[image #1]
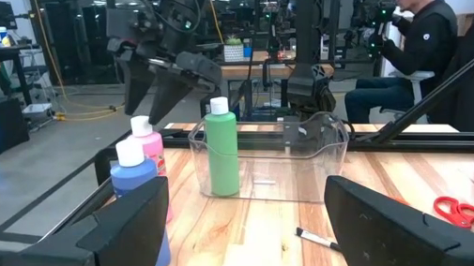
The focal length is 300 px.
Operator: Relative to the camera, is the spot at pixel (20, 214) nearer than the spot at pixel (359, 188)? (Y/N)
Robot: N
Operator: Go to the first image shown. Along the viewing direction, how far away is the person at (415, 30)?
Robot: The depth is 1785 mm.
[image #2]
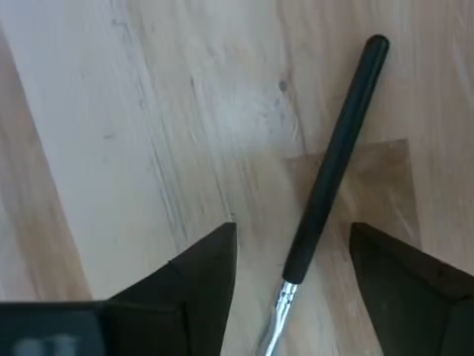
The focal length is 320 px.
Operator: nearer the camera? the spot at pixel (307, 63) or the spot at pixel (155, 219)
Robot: The spot at pixel (307, 63) is in front.
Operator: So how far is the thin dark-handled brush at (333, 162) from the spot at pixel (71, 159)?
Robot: I'd say 96 mm.
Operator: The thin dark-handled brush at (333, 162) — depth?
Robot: 96 mm, roughly.
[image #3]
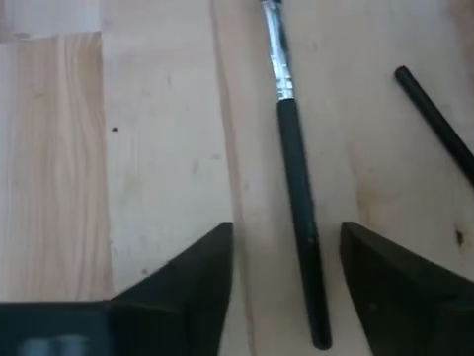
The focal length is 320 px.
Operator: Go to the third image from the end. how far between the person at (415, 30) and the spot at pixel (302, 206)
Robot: Looks like 1747 mm.
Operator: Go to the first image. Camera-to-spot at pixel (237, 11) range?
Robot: It's about 4283 mm away.
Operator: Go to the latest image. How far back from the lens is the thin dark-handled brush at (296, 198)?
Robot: It's 97 mm away.
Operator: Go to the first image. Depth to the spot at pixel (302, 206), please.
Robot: 482 mm, roughly.
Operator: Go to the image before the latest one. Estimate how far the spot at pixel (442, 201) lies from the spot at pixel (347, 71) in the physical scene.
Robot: I'd say 50 mm.
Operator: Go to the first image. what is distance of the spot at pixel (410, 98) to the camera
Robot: The spot at pixel (410, 98) sits about 2010 mm away.
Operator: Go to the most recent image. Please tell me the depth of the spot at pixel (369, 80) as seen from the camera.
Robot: It's about 103 mm away.
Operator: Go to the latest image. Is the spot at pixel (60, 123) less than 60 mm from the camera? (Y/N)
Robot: N
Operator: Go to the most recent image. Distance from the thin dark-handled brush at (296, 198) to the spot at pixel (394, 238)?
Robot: Around 31 mm, point to point.
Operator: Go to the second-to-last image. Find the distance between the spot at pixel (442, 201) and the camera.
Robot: 93 mm from the camera.
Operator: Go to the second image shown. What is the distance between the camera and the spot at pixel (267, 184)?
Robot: It's about 107 mm away.
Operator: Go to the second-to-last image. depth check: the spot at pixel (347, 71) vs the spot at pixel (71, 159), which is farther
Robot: I'd go with the spot at pixel (71, 159).
